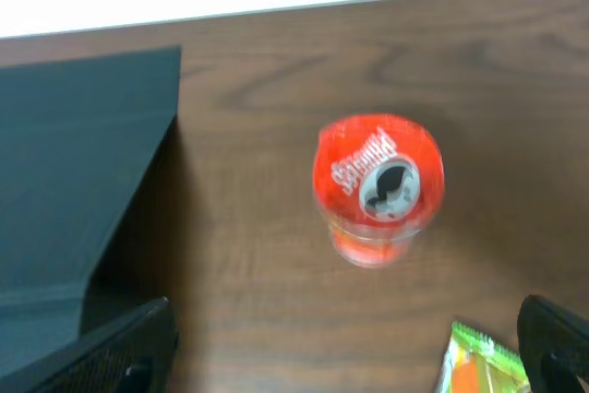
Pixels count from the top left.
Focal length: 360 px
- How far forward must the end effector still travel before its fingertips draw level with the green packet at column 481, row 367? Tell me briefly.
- That'd be 3.6 inches.
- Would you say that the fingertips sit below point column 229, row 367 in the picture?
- No.
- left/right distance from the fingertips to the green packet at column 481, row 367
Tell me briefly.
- 3.6 inches right or so.
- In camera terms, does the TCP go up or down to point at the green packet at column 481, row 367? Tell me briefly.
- It's down.
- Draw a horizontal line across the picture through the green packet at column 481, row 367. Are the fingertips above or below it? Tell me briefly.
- The fingertips appear above the green packet at column 481, row 367 in the picture.
